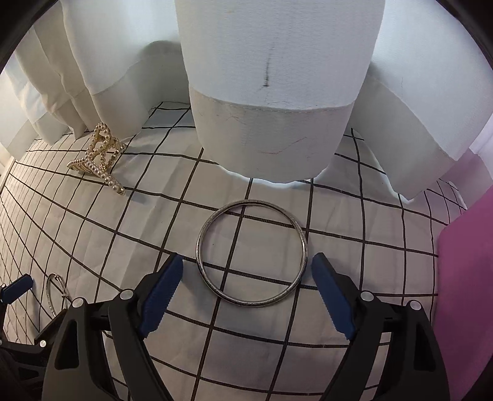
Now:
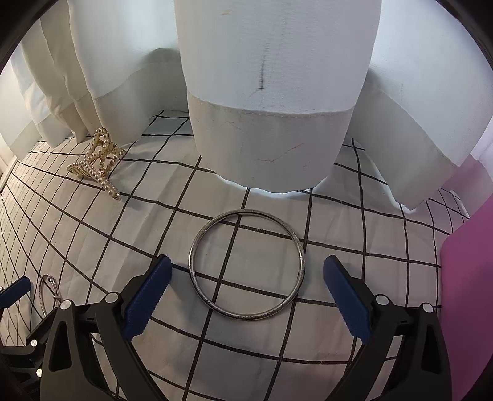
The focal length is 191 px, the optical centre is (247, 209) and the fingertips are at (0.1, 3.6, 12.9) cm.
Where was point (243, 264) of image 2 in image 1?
[249, 252]
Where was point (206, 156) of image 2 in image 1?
[210, 149]
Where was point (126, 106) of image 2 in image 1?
[125, 100]
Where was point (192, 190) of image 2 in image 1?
[196, 181]
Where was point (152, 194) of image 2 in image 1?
[156, 187]
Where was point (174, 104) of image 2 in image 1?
[174, 95]
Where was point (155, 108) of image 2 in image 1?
[154, 101]
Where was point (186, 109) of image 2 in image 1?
[188, 101]
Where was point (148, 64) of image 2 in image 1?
[145, 57]
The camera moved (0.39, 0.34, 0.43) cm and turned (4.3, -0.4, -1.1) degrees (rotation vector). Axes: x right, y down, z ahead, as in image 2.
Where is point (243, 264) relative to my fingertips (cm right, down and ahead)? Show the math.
In image 1: (249, 252)
Lens distortion: small
Corrected for the turn = (249, 252) rotated by (-4.3, 0.4, 1.1) degrees = (249, 267)
Parallax in x = 249 - 243 = 6 px, too small to triangulate
Depth ≈ 11.6 cm
Right of the camera = (x - centre x) * depth / focal length = (243 - 247) * 11.6 / 191 = -0.2 cm
Down from the camera = (y - centre y) * depth / focal length = (264 - 209) * 11.6 / 191 = 3.3 cm
From the fingertips = (right, down, depth) - fingertips = (-0.2, 3.3, 11.6) - (0.1, 3.6, 12.9) = (-0.3, -0.3, -1.3) cm
If I closed now, would that point be between the fingertips? yes
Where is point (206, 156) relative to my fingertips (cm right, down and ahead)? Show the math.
In image 1: (210, 149)
Lens distortion: small
Corrected for the turn = (210, 149) rotated by (-4.3, 0.4, 1.1) degrees = (213, 164)
Parallax in y = 164 - 156 = 8 px, too small to triangulate
Depth ≈ 13.9 cm
Right of the camera ≈ -3.1 cm
Down from the camera ≈ -4.0 cm
From the fingertips = (right, down, depth) - fingertips = (-3.1, -4.0, 13.9) - (0.1, 3.6, 12.9) = (-3.2, -7.6, 1.0) cm
If I closed now, would that point be between the fingertips? no
